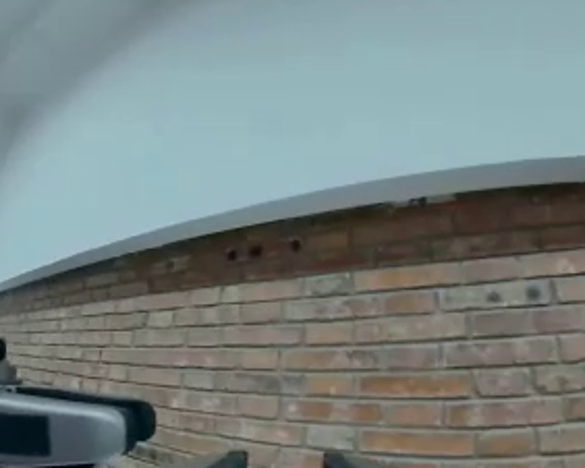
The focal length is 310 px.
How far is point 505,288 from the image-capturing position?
0.584 m

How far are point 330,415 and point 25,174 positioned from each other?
7.326 feet

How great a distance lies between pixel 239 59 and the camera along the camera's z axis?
3.421ft

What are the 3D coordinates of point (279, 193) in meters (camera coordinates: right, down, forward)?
(-0.031, -0.095, 0.737)

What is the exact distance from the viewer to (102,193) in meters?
1.089

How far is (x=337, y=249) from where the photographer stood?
775mm

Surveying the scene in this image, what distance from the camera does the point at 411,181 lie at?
648 millimetres

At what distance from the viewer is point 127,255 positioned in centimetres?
110.9

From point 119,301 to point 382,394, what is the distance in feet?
3.112

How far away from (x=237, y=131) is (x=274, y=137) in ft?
0.443

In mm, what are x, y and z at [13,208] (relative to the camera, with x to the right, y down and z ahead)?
(-1725, -243, 1590)

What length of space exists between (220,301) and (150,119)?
0.772 meters

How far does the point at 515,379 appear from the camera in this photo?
0.500 metres

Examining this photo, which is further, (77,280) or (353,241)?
(77,280)

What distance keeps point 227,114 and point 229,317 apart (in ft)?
1.977

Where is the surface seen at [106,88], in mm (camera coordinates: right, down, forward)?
(-960, -811, 1496)

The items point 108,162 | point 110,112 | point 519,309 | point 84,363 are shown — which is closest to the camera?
point 519,309

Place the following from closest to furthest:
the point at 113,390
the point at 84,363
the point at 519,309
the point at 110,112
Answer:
1. the point at 519,309
2. the point at 113,390
3. the point at 84,363
4. the point at 110,112

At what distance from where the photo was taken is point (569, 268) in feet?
1.786

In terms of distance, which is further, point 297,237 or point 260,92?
point 260,92

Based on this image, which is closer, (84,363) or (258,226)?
(258,226)

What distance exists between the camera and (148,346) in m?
0.894

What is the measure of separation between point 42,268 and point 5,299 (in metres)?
0.906
